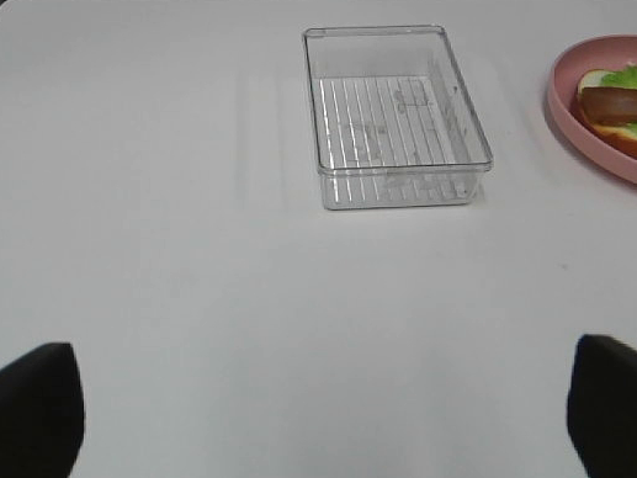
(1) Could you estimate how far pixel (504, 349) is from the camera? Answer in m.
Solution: Approx. 0.405 metres
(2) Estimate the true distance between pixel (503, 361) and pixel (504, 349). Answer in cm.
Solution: Approx. 1.0 centimetres
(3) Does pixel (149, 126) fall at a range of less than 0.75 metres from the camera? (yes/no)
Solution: Yes
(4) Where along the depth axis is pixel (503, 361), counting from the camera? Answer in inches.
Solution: Approx. 15.7 inches
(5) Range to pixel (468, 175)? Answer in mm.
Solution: Approx. 462 millimetres
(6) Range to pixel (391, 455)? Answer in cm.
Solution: Approx. 35.9 centimetres
